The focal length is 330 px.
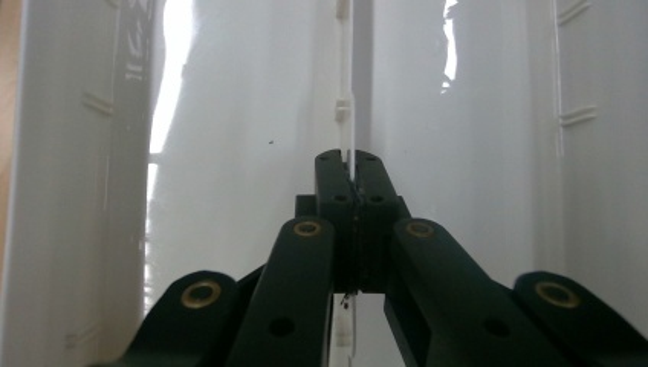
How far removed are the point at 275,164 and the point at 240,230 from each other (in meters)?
0.040

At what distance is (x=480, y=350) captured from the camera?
0.049 m

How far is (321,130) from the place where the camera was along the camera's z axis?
7.17 inches

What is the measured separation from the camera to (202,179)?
0.594ft

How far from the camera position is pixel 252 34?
0.187 m

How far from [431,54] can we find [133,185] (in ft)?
0.590

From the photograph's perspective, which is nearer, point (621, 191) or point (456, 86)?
point (621, 191)

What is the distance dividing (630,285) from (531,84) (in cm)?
11.0

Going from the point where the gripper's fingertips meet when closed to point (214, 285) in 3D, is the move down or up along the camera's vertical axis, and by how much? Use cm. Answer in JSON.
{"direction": "down", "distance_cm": 2.4}

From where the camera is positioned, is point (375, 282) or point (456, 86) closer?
point (375, 282)

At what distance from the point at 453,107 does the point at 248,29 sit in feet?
0.405

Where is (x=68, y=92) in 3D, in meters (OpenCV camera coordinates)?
(-0.105, -0.037, 0.135)

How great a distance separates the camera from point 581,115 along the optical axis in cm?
17.3

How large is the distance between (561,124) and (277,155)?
158mm

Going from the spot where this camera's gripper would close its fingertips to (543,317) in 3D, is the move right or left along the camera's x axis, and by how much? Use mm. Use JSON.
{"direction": "right", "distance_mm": 33}

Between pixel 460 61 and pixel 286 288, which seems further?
pixel 460 61

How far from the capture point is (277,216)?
0.588 ft

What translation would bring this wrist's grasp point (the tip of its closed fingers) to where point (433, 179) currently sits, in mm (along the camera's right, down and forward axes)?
(55, 2, 75)

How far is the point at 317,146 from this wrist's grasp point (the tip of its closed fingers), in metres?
0.076

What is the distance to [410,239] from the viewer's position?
3.02 inches

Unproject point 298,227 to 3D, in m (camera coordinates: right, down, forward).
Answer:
(-0.006, 0.010, 0.080)

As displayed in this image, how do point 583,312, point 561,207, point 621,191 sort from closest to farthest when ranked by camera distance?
point 583,312, point 621,191, point 561,207

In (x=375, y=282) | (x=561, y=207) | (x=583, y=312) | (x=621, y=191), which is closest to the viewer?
(x=583, y=312)

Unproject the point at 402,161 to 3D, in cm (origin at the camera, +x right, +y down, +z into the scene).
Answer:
(4.3, -1.2, 18.3)

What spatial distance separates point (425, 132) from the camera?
18.5 centimetres

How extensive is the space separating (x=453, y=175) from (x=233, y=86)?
0.432 ft

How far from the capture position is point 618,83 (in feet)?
0.513
